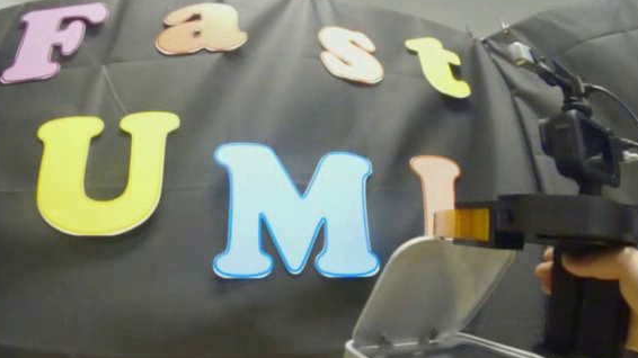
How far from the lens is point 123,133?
74.2 centimetres

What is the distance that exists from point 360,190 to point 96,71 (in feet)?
2.442

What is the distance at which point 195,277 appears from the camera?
26.41 inches

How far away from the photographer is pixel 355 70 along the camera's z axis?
100.0cm

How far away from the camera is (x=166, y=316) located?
2.056 feet

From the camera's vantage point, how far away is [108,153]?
2.344 feet

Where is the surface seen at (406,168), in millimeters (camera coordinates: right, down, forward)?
(229, -40, 930)

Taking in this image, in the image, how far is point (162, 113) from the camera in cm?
78.2

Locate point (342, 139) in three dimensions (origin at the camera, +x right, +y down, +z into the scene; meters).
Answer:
(0.060, -0.114, 0.897)

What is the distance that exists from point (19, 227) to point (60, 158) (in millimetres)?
207

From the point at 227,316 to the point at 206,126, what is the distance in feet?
1.599

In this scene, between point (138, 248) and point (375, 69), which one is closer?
point (138, 248)

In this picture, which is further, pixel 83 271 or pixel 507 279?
pixel 507 279

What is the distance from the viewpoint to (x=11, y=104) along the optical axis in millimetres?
674

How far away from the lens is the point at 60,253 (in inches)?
23.56

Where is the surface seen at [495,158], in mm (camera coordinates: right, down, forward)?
(574, -109, 1073)

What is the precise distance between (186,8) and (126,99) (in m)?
0.402

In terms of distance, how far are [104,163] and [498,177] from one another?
1099 mm

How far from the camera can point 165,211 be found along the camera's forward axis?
2.294 ft

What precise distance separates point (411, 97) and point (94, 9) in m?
0.979

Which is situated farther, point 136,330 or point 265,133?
point 265,133
